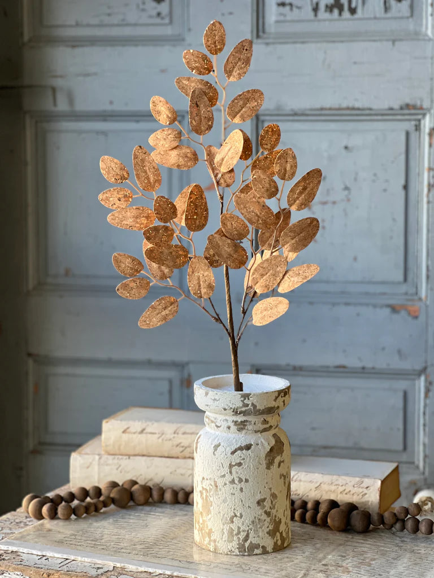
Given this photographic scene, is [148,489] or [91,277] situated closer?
[148,489]

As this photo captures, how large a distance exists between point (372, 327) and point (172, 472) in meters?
0.94

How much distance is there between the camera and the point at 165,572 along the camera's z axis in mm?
784

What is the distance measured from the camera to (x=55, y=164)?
6.57 feet

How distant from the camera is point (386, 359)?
1849 millimetres

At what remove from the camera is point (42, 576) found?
0.79 m

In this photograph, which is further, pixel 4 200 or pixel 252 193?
pixel 4 200

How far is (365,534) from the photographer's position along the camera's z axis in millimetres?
910

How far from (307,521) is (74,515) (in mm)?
309

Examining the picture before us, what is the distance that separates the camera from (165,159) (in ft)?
2.89

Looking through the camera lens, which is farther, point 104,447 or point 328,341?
point 328,341

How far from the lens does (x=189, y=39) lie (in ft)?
6.20

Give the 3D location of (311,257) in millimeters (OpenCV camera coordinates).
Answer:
(245, -83, 1882)

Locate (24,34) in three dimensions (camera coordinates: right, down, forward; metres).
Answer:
(-0.53, -0.70, 1.99)

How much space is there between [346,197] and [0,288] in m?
0.99

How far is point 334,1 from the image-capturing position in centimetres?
182

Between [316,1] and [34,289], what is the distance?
108 cm

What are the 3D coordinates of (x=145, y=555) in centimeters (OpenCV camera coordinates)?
(-8, 31, 83)

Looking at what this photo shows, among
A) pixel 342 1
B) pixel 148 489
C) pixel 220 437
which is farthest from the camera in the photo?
pixel 342 1

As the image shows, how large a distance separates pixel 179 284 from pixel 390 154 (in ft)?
2.12

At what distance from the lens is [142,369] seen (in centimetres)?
198

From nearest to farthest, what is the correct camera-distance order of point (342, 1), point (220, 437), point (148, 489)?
point (220, 437) < point (148, 489) < point (342, 1)

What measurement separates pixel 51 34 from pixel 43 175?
15.1 inches
